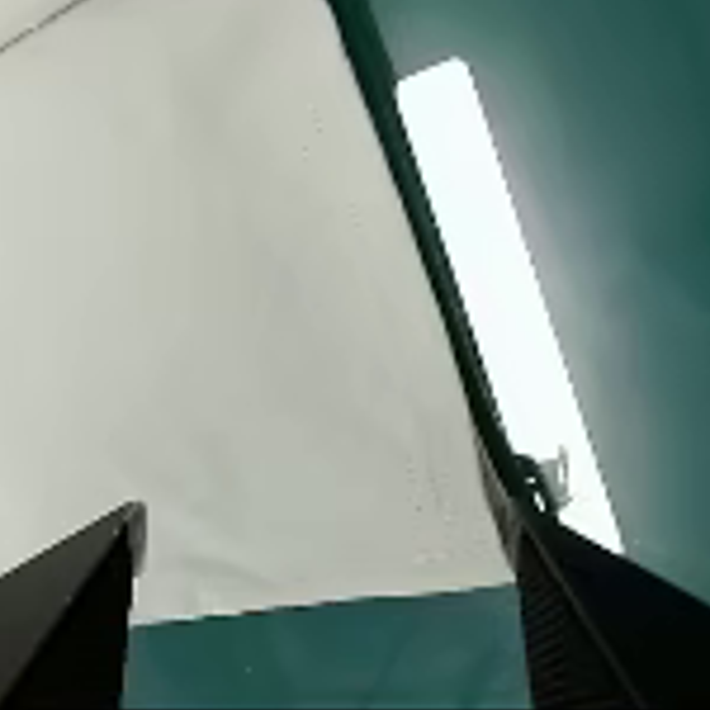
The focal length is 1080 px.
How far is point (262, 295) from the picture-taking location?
0.999 ft

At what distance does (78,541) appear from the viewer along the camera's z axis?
0.483 ft

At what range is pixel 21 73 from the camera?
12.41 inches

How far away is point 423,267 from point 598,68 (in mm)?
64

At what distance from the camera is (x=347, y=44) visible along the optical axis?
0.900ft

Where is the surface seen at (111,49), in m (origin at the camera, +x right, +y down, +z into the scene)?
(-0.068, -0.085, 0.300)

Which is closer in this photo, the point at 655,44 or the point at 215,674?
the point at 655,44

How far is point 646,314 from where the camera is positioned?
0.865 ft

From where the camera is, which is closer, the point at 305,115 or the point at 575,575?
the point at 575,575

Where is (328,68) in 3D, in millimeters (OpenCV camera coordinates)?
(-7, -73, 276)

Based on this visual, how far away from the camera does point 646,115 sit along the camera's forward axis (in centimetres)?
25.1

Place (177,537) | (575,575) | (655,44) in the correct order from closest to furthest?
(575,575)
(655,44)
(177,537)

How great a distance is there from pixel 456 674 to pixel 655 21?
18.4 cm

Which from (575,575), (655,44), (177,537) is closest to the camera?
(575,575)

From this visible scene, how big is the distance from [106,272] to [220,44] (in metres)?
0.080

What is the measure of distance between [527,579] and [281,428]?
0.165 m

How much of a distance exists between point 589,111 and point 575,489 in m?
0.095

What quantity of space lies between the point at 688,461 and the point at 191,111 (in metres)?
0.158

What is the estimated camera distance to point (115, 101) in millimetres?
305

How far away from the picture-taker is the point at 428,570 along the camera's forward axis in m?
0.307

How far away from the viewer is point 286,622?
338 millimetres

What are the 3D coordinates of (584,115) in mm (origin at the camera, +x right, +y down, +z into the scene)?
(53, -55, 256)
